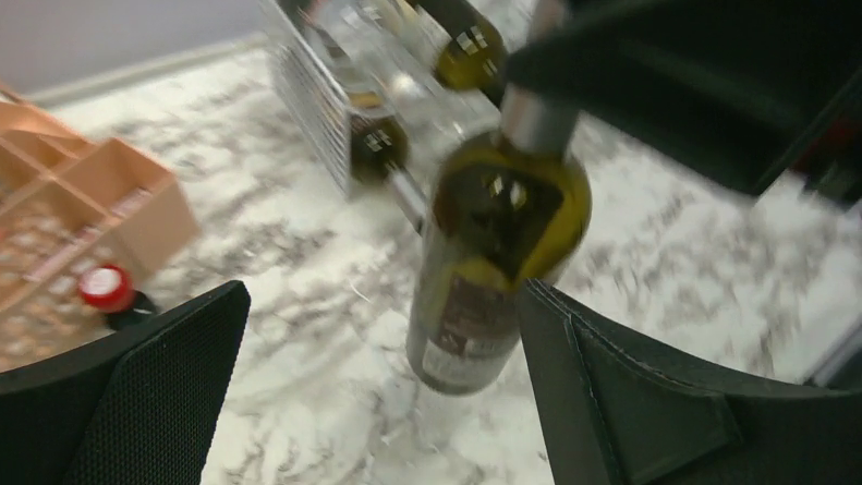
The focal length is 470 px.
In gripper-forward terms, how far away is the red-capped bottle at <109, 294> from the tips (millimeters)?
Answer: 115 mm
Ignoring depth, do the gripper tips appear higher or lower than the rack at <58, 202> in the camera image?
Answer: Lower
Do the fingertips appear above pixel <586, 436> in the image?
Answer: Yep
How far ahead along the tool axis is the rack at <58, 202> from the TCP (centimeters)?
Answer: 20.8 cm
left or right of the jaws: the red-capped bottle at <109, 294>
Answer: Left
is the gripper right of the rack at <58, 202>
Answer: Yep
